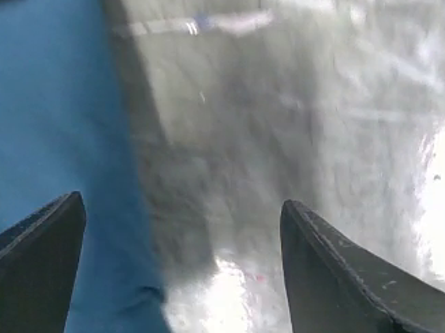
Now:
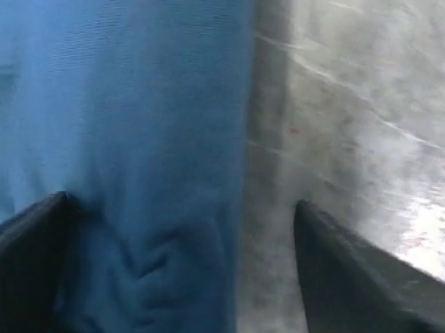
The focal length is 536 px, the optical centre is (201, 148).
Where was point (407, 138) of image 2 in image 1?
[195, 161]
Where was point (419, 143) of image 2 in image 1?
[205, 162]
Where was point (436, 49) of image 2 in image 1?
[191, 87]
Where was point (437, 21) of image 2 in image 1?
[184, 65]
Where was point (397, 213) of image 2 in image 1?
[210, 220]
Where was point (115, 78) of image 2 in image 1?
moved
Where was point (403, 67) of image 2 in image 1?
[173, 109]
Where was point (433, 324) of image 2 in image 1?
on the gripper
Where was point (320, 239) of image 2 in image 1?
on the gripper
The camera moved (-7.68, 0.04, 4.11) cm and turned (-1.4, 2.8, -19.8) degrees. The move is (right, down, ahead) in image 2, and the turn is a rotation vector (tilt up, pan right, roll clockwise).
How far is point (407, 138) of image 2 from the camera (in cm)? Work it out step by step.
In image 1: (195, 161)
Lens distortion: small
With the camera's turn undone = (195, 161) rotated by (1.4, -2.8, 19.8) degrees = (167, 141)
Disparity in x = 167 - 407 = -240 px
Pixels from centre = 167 - 201 = -34 px
Depth = (focal length * move right - pixels from centre * move ahead) / disparity = (536 * (-7.68) - (-34) * 4.11) / (-240) = (-4116.48 - (-139.74)) / (-240) = -3976.74 / (-240) = 16.6 cm
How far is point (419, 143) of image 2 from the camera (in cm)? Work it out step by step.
In image 1: (205, 162)
Lens distortion: small
With the camera's turn undone = (205, 162) rotated by (1.4, -2.8, 19.8) degrees = (177, 145)
Disparity in x = 177 - 419 = -242 px
Pixels from centre = 177 - 201 = -24 px
Depth = (focal length * move right - pixels from centre * move ahead) / disparity = (536 * (-7.68) - (-24) * 4.11) / (-242) = (-4116.48 - (-98.64)) / (-242) = -4017.84 / (-242) = 16.6 cm
